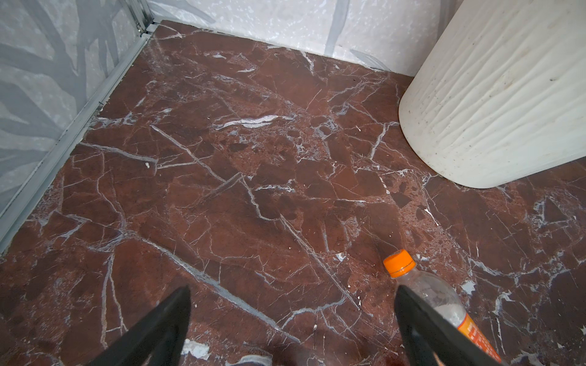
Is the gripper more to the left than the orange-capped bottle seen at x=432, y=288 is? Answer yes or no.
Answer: Yes
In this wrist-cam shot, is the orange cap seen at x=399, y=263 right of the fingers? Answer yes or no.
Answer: Yes
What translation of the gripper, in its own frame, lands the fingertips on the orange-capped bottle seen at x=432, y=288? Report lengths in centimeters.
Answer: 14.5 cm to the right; 9.7 cm down; 7.8 cm forward.
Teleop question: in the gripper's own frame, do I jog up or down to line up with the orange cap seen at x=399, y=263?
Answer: Down.
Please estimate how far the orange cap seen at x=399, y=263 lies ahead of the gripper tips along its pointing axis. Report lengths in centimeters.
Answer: About 10.3 cm.
